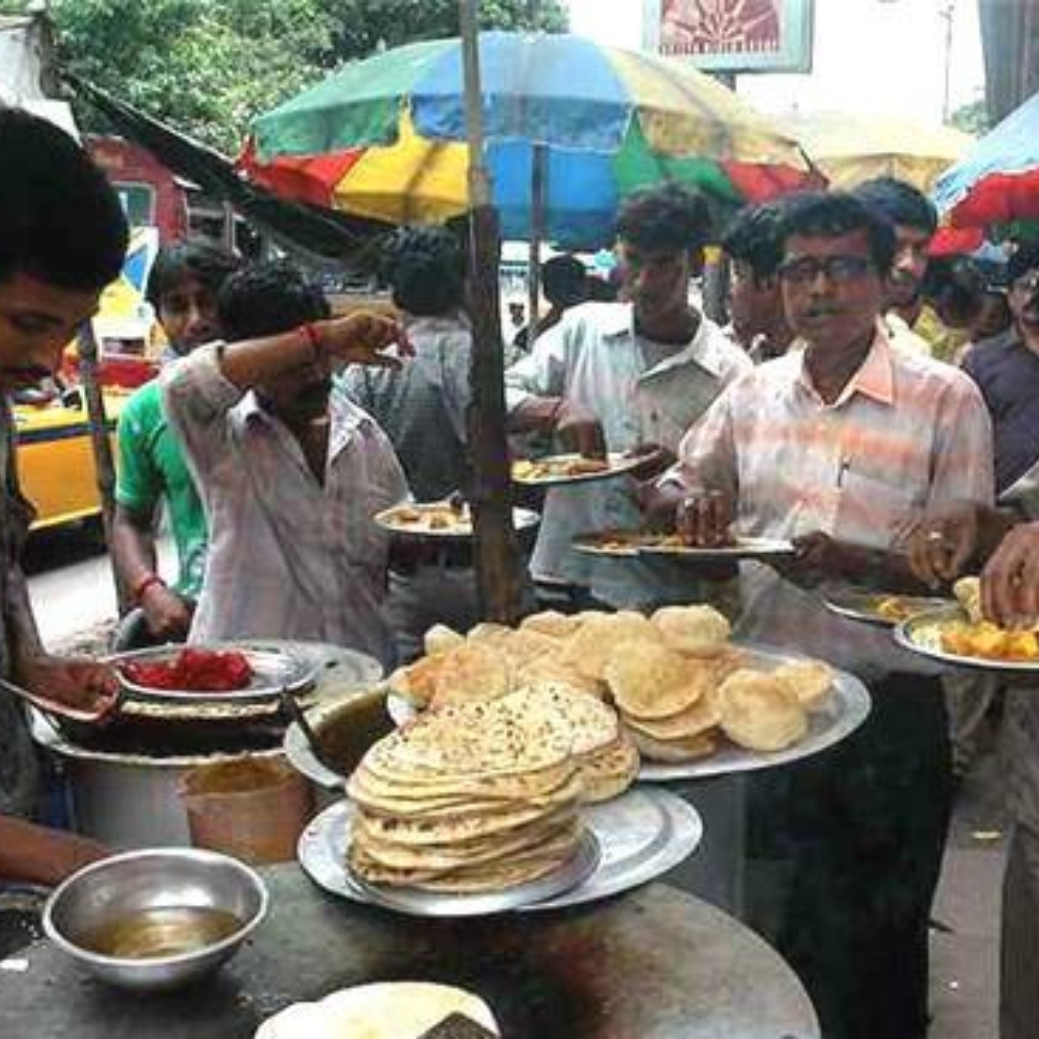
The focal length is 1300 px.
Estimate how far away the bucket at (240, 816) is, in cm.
223.2
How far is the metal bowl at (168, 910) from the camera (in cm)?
187.0
